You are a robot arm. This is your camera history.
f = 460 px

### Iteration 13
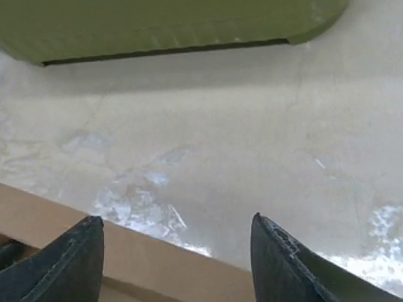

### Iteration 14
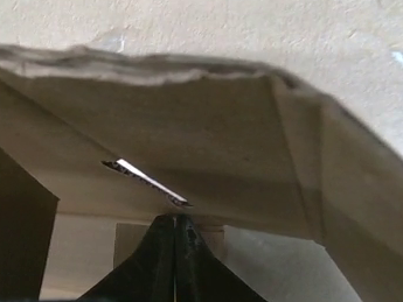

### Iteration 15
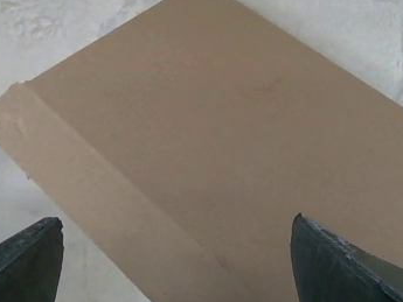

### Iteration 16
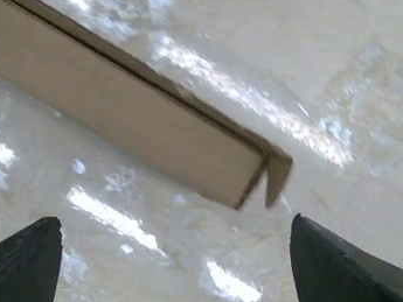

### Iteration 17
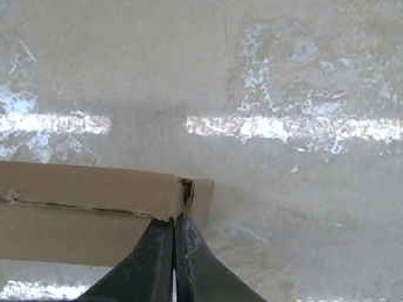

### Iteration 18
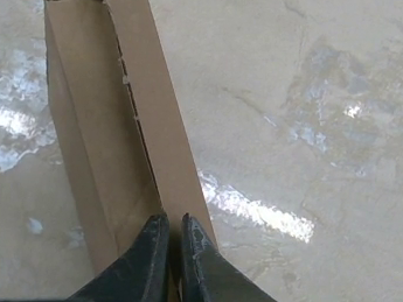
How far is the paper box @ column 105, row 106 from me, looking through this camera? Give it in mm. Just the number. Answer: 164
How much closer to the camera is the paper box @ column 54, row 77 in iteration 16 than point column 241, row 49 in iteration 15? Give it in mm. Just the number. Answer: 63
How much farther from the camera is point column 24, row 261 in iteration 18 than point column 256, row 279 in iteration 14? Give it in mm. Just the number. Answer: 112
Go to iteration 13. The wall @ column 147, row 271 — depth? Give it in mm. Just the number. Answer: 213
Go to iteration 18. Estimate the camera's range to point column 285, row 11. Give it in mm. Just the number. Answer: 336
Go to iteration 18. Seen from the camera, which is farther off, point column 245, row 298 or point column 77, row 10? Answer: point column 77, row 10
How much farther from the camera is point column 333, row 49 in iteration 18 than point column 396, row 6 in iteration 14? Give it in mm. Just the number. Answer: 176
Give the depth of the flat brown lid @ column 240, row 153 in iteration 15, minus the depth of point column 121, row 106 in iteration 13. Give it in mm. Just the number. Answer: -192
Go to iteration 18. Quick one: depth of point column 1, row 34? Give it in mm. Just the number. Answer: 295
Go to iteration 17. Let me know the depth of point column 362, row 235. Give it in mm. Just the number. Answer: 277
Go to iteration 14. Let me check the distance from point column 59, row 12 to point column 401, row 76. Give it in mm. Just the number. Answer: 139
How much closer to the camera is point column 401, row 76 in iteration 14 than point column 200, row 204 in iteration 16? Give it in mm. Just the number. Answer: 182
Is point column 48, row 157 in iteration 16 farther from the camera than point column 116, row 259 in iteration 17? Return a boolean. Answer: true
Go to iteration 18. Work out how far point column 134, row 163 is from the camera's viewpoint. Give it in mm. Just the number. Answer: 162
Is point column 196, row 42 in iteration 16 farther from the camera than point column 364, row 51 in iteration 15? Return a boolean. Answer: true
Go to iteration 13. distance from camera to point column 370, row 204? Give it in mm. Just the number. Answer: 323
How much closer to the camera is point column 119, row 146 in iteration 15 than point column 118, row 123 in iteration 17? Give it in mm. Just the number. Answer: 82
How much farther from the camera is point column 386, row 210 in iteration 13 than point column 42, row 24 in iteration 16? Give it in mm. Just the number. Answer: 125
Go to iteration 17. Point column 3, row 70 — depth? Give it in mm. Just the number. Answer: 302
